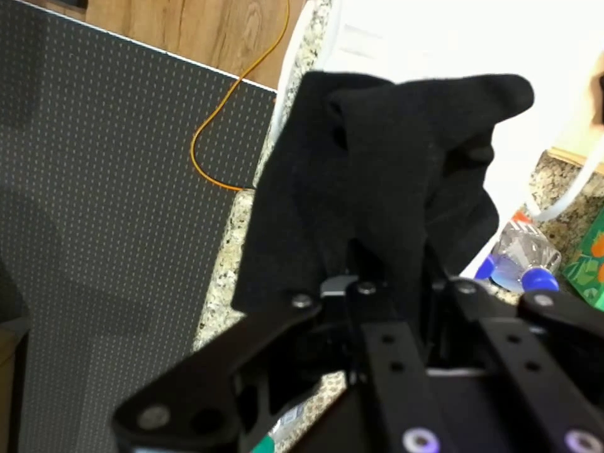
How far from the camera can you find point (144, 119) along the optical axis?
1.473 metres

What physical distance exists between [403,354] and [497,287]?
0.477 meters

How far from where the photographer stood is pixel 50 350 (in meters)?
1.841

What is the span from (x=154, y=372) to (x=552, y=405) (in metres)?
1.928

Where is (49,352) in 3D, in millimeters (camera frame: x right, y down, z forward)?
(-999, 500, 1844)

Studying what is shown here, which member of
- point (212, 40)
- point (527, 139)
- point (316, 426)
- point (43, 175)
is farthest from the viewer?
point (43, 175)

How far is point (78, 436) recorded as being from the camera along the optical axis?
1.987m

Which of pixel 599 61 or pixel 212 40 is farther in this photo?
pixel 212 40

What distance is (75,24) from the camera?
1389mm

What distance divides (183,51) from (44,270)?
959 millimetres

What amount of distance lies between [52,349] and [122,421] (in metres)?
2.047

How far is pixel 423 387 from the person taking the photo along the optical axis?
0.270 ft

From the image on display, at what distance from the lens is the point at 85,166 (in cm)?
155.2

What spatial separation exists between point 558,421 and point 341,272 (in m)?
0.096

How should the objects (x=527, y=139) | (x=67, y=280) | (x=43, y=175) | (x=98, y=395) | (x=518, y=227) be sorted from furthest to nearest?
(x=98, y=395)
(x=67, y=280)
(x=43, y=175)
(x=518, y=227)
(x=527, y=139)

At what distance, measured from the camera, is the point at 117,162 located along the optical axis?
1.536 metres

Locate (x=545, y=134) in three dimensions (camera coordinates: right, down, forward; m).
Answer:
(0.136, -0.052, 0.256)

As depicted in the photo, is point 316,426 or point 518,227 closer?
point 316,426

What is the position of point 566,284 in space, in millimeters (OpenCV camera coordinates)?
(352, 78, 608)

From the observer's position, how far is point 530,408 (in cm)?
7.6

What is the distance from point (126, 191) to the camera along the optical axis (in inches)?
61.77

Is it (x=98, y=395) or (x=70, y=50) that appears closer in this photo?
(x=70, y=50)

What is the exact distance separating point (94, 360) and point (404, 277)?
6.444 feet
